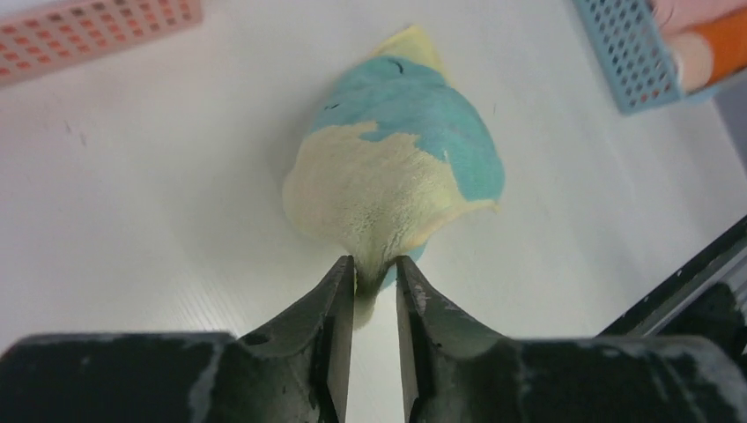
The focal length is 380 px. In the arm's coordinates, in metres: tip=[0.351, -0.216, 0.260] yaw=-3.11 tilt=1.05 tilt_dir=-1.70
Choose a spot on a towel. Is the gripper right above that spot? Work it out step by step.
Towel: pixel (397, 167)
Spot straight below the gripper: (374, 260)
Offset right in the picture ≈ 0.011 m
Offset up in the picture ≈ 0.039 m
Picture right, in the arm's axes = (cos(yaw), sin(yaw)) = (cos(-3.11), sin(-3.11)) = (-1.000, -0.032)
Picture up, in the arm's axes = (-sin(yaw), cos(yaw)) = (0.032, -1.000)
Move = offset right × picture right + offset up × picture up = 0.011 × (-1.000, -0.032) + 0.039 × (0.032, -1.000) = (-0.010, -0.039) m
Target = tip + move = (0.351, -0.216) + (-0.010, -0.039) = (0.341, -0.255) m
Distance to move = √((-0.010)² + (-0.039)²) = 0.040 m
Lined up (within 0.02 m)? 0.040 ≥ 0.02, so no
